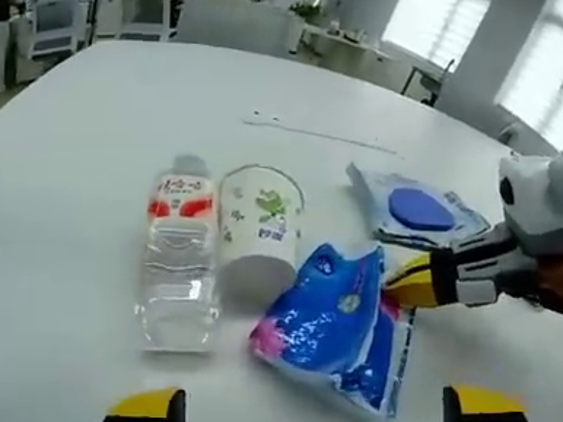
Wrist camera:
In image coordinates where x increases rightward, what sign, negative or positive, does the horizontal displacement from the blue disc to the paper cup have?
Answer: negative
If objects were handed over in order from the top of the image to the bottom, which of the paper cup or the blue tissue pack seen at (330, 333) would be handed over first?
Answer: the paper cup
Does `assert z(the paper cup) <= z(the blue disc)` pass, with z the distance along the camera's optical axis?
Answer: yes
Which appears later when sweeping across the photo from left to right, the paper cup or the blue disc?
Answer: the blue disc
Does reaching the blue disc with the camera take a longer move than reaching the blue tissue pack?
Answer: yes
